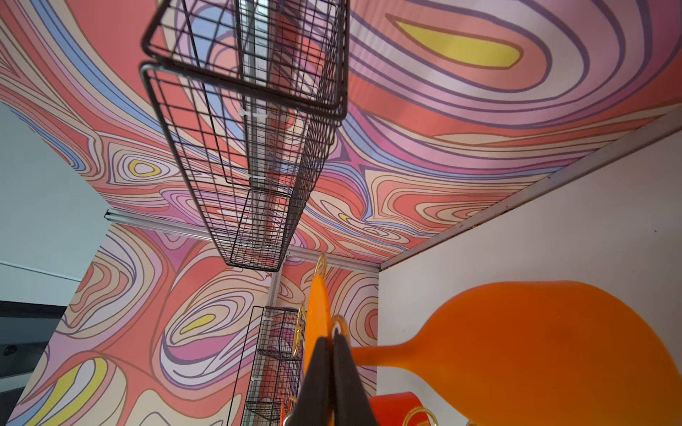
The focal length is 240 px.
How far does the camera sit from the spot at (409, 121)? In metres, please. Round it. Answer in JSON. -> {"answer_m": 0.35}
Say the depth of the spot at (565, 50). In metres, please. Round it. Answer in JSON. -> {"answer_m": 0.24}
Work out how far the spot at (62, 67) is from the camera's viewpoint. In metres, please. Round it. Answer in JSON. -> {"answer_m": 0.36}
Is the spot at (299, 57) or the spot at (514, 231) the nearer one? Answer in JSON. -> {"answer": "spot at (299, 57)"}
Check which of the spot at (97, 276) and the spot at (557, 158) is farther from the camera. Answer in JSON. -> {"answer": "spot at (97, 276)"}
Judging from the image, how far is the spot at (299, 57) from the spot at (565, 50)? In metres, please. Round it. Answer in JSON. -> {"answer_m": 0.28}
